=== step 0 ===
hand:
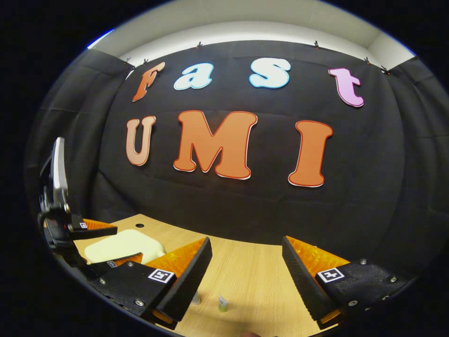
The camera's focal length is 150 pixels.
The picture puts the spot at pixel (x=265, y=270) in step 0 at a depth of 44.5 centimeters.
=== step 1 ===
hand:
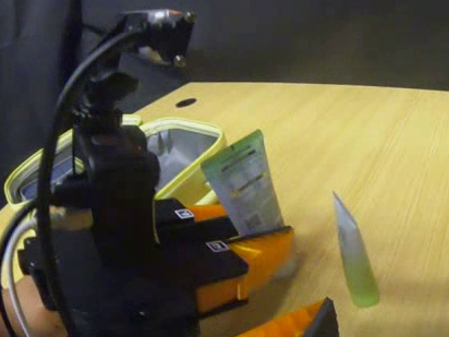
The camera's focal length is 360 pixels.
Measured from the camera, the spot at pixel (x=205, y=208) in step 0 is 64.7 centimeters away.
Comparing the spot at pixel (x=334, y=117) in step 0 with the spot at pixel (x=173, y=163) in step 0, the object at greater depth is the spot at pixel (x=173, y=163) in step 0.
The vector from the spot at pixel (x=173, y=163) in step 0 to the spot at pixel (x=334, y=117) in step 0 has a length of 69.5 centimeters.
